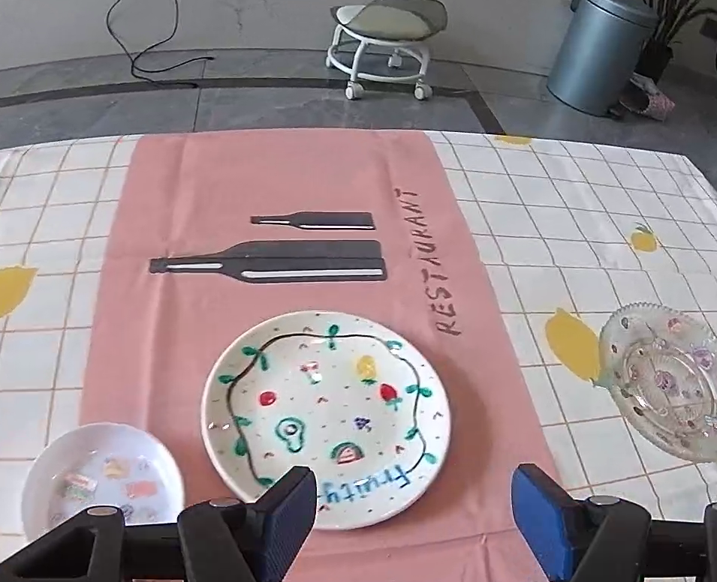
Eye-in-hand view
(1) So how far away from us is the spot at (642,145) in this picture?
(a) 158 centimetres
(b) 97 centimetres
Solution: a
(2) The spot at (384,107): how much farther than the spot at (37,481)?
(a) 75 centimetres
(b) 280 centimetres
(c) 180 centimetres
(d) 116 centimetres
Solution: d
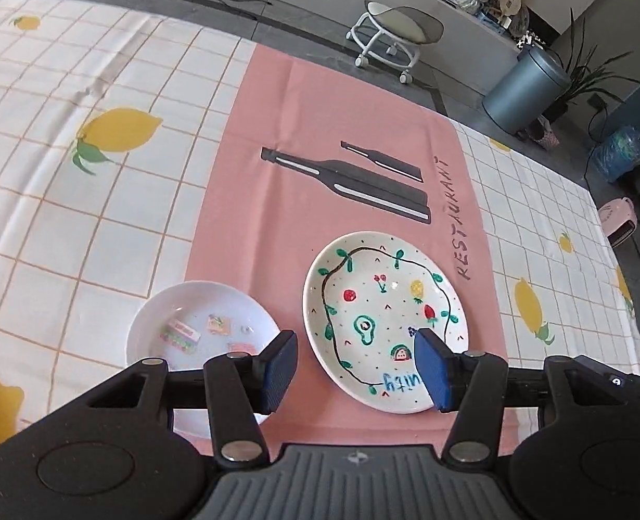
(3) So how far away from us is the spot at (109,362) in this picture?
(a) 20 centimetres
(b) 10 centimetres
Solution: a
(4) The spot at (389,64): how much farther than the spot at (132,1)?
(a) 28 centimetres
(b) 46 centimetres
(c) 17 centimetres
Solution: a
